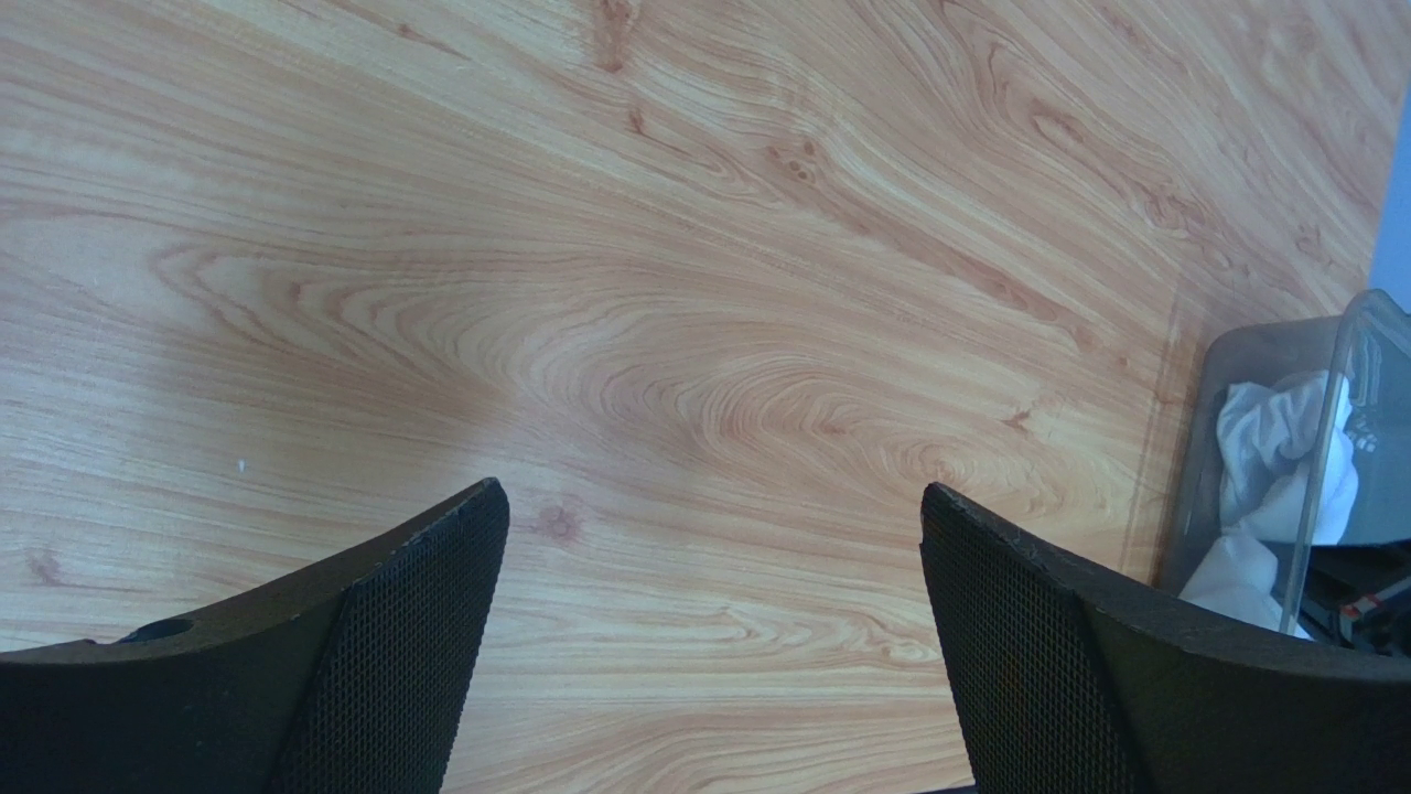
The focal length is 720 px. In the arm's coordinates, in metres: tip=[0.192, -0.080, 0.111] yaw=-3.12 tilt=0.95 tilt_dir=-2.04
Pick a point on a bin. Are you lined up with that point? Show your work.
Bin: at (1309, 448)
Spot straight below the gripper: (535, 438)
Error right in the image ≈ 0.445 m
Error up in the image ≈ -0.025 m
Image right, in the arm's axes = (cos(yaw), sin(yaw)) = (cos(-3.12), sin(-3.12)) = (-1.000, -0.022)
Image up, in the arm's axes = (-sin(yaw), cos(yaw)) = (0.022, -1.000)
Move = error right × image right + error up × image up = 0.445 × (-1.000, -0.022) + (-0.025) × (0.022, -1.000) = (-0.446, 0.015) m
Goal = tip + move = (0.192, -0.080) + (-0.446, 0.015) = (-0.254, -0.065) m
Length of the move = √((-0.446)² + 0.015²) = 0.446 m
Lined up (within 0.02 m)? 0.446 ≥ 0.02, so no
